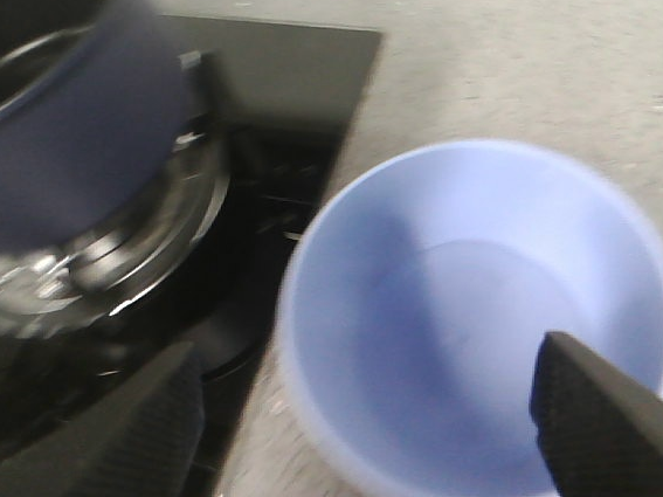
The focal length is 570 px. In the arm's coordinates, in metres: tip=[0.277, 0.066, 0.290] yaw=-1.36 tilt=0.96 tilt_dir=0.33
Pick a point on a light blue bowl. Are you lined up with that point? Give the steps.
Light blue bowl: pixel (484, 306)
Going straight down, the gripper lands at: (425, 474)
Error right in the picture ≈ 0.031 m
Error up in the picture ≈ 0.083 m
Picture right, in the arm's axes = (cos(yaw), sin(yaw)) = (cos(-1.36), sin(-1.36)) = (0.209, -0.978)
Picture up, in the arm's axes = (-sin(yaw), cos(yaw)) = (0.978, 0.209)
Move = error right × picture right + error up × picture up = 0.031 × (0.209, -0.978) + 0.083 × (0.978, 0.209) = (0.088, -0.013) m
New position = tip + move = (0.277, 0.066) + (0.088, -0.013) = (0.365, 0.053) m
Length of the move = √(0.088² + (-0.013)²) = 0.089 m
Lined up (within 0.02 m)? 0.089 ≥ 0.02, so no
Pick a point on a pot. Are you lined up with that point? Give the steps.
Pot: pixel (88, 130)
Going straight down, the gripper lands at: (425, 474)
Error right in the picture ≈ -0.123 m
Error up in the picture ≈ 0.129 m
Picture right, in the arm's axes = (cos(yaw), sin(yaw)) = (cos(-1.36), sin(-1.36)) = (0.209, -0.978)
Picture up, in the arm's axes = (-sin(yaw), cos(yaw)) = (0.978, 0.209)
Move = error right × picture right + error up × picture up = -0.123 × (0.209, -0.978) + 0.129 × (0.978, 0.209) = (0.100, 0.147) m
New position = tip + move = (0.277, 0.066) + (0.100, 0.147) = (0.377, 0.213) m
Length of the move = √(0.100² + 0.147²) = 0.178 m
Lined up (within 0.02 m)? 0.178 ≥ 0.02, so no
